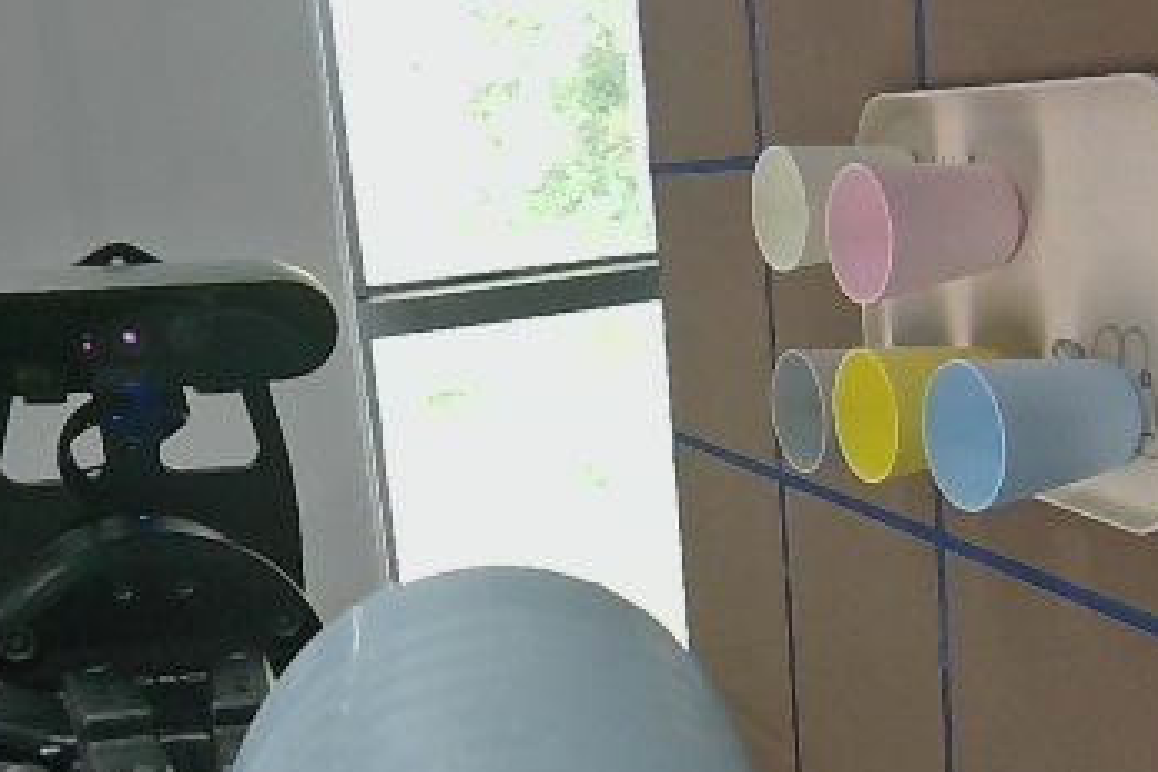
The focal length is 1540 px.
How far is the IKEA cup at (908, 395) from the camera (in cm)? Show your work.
True span ≈ 7.0 cm
Endpoints: (908, 347), (908, 474)
Apparent span = 474 - 347 = 127 px
Depth = focal length × true span / apparent span = 1540 × 7.0 / 127 = 84.9 cm
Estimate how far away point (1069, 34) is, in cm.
76.9
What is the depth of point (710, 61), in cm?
121.4
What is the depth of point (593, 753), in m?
0.14
